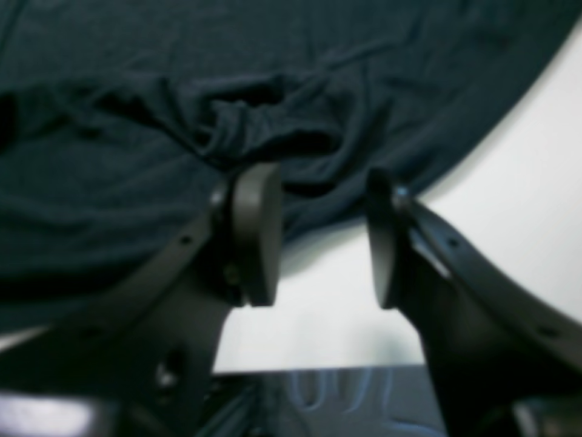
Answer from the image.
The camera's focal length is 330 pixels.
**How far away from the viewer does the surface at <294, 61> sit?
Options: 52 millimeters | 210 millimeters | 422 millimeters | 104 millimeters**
210 millimeters

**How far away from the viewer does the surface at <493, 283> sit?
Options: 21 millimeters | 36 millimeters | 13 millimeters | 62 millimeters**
62 millimeters

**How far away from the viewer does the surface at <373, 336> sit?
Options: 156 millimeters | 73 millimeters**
156 millimeters

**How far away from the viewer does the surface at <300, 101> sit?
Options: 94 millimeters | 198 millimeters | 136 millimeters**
198 millimeters

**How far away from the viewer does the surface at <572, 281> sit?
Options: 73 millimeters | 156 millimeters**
156 millimeters

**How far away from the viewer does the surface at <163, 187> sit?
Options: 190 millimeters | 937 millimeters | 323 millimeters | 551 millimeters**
190 millimeters

